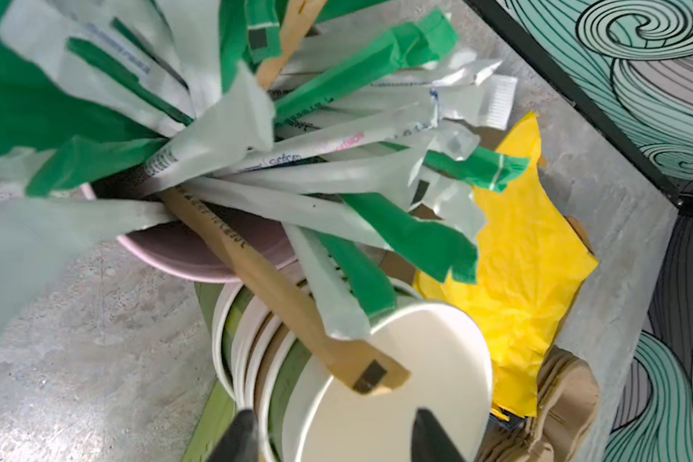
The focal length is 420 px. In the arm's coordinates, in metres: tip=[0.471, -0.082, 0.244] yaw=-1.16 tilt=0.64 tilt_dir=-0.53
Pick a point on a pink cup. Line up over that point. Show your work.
Pink cup: at (187, 261)
Spot straight below the gripper: (164, 228)
Offset right in the picture ≈ -0.015 m (as if seen from straight overhead; perspective puts the point's pixel right of the landing spot)
Offset up in the picture ≈ 0.016 m (as if seen from straight overhead; perspective puts the point's pixel below the landing spot)
Picture right, in the arm's axes = (cos(yaw), sin(yaw)) = (cos(-1.16), sin(-1.16)) = (0.399, -0.917)
Picture up, in the arm's axes = (-sin(yaw), cos(yaw)) = (0.917, 0.399)
Move = offset right × picture right + offset up × picture up = -0.015 × (0.399, -0.917) + 0.016 × (0.917, 0.399) = (0.009, 0.020) m
Target = tip + move = (0.471, -0.082) + (0.009, 0.020) = (0.480, -0.062) m
Distance to move = √(0.009² + 0.020²) = 0.022 m
Lined up before the move (within 0.02 m)? 0.022 ≥ 0.02, so no
